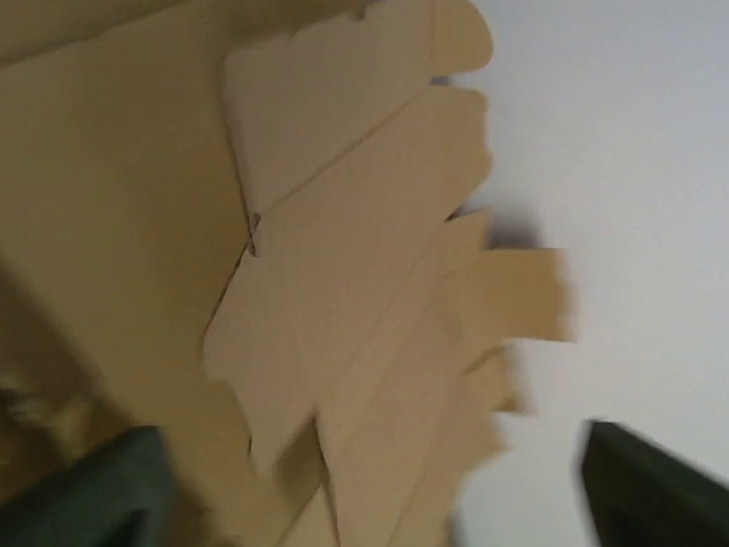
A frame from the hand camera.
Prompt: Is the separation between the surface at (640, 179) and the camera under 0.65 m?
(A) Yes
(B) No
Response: A

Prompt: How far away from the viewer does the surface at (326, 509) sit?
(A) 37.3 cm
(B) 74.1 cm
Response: A

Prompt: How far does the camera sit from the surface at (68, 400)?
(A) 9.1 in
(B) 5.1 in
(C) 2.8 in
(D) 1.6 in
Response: A

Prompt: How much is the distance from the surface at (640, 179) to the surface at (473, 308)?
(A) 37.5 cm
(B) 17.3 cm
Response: B

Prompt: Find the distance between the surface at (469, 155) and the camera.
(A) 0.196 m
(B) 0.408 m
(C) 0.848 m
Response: B

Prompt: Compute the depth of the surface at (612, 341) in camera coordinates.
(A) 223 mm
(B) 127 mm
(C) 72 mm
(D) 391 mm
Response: D

